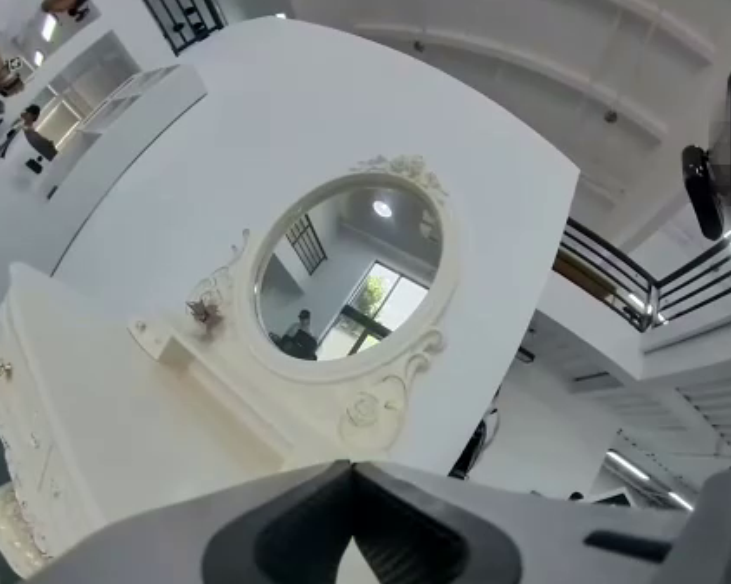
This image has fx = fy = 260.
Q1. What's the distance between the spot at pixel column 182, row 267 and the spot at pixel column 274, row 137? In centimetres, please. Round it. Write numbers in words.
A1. sixty-one centimetres

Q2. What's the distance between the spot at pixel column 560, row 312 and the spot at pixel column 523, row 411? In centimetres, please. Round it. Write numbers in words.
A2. one hundred fifty-four centimetres

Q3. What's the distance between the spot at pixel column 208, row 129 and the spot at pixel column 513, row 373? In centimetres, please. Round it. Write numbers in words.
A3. three hundred seventy-nine centimetres

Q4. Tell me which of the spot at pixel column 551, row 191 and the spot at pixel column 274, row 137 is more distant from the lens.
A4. the spot at pixel column 274, row 137

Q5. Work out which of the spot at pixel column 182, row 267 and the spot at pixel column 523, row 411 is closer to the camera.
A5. the spot at pixel column 182, row 267

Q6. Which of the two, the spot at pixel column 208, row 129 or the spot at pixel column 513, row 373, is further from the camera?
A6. the spot at pixel column 513, row 373

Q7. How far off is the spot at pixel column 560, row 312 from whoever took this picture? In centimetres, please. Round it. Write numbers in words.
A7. two hundred fourteen centimetres

